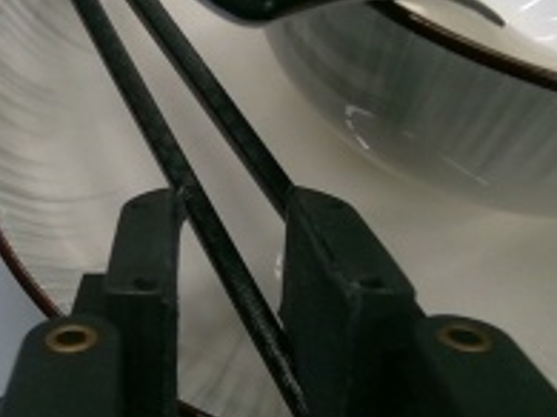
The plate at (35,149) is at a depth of 135mm.
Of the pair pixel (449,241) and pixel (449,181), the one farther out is pixel (449,241).
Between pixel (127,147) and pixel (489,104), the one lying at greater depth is pixel (127,147).
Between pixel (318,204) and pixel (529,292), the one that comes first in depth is pixel (318,204).
